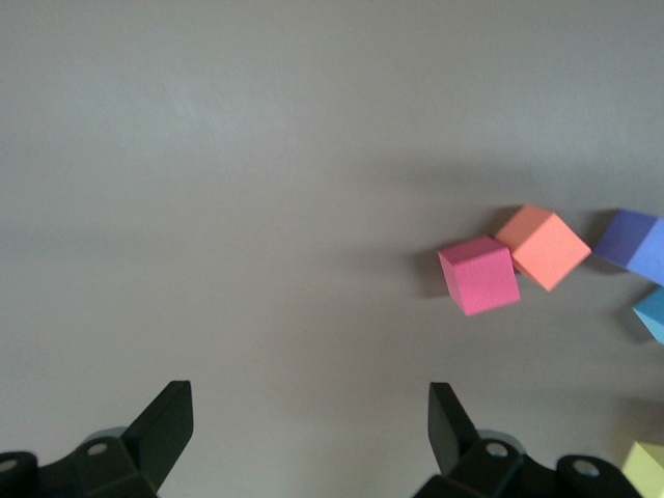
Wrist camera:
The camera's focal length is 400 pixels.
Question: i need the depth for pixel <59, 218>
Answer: 465 mm

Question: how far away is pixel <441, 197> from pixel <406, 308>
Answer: 141 mm

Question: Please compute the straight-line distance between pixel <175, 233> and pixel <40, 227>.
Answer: 158 mm

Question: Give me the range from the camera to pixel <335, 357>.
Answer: 515 mm

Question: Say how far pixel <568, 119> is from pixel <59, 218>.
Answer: 588 mm

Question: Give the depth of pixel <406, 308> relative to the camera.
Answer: 498 mm

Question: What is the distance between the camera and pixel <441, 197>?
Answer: 462 mm

